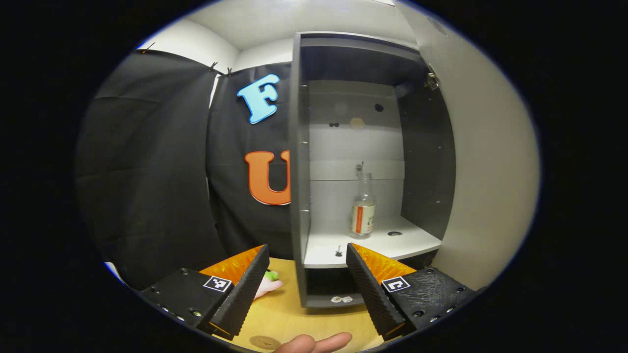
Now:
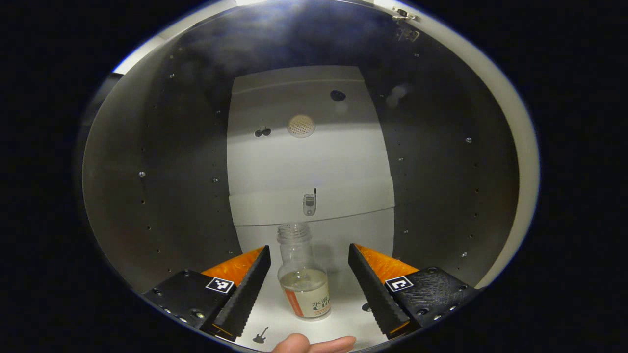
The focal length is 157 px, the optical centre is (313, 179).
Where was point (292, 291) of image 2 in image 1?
[360, 205]
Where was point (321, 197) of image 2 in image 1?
[365, 167]
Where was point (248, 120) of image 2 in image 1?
[324, 115]
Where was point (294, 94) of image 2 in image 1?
[353, 103]
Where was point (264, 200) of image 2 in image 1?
[333, 165]
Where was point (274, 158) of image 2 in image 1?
[341, 141]
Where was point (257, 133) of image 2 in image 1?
[330, 125]
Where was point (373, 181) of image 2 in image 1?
[393, 161]
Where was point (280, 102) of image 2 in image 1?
[345, 107]
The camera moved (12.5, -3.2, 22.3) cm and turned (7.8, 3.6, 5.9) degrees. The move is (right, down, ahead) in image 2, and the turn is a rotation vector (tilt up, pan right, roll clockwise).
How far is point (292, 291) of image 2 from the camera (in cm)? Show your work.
In image 1: (360, 205)
Lens distortion: too large to triangulate
Depth by eye ~ 13.2 cm
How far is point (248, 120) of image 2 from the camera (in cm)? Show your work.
In image 1: (324, 115)
Lens distortion: too large to triangulate
Depth by eye ~ 30.3 cm
